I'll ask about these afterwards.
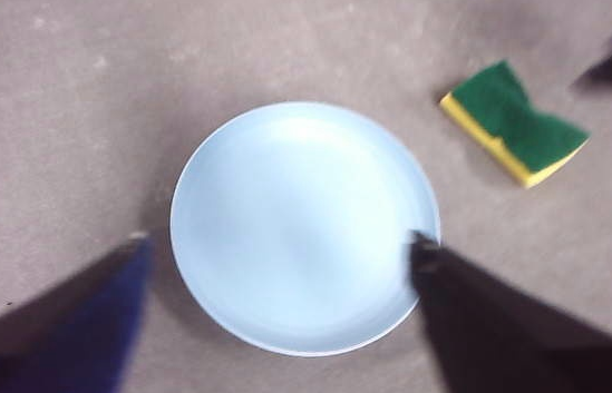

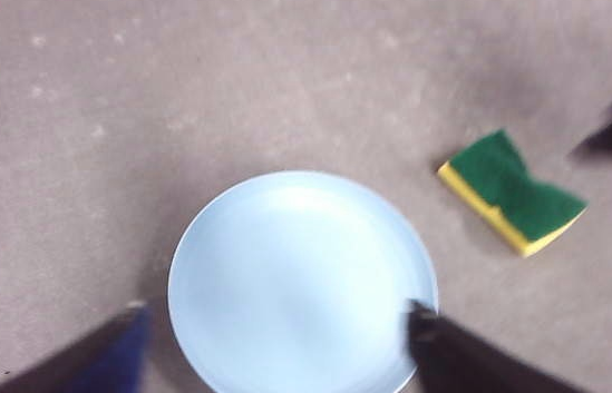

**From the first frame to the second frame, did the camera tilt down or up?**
up

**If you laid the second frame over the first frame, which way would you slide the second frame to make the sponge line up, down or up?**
up

